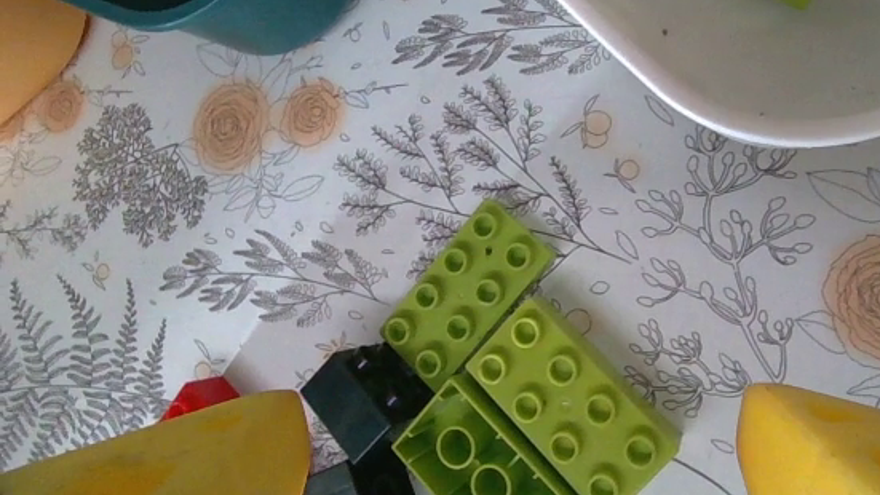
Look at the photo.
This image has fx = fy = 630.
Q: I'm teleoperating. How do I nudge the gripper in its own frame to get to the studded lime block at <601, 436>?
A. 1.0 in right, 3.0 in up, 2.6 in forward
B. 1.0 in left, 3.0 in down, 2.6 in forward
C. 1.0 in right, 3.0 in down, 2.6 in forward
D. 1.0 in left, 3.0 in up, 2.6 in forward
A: C.
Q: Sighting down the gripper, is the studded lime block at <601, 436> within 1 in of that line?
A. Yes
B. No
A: B.
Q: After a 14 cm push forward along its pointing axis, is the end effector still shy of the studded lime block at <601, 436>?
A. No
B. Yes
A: A.
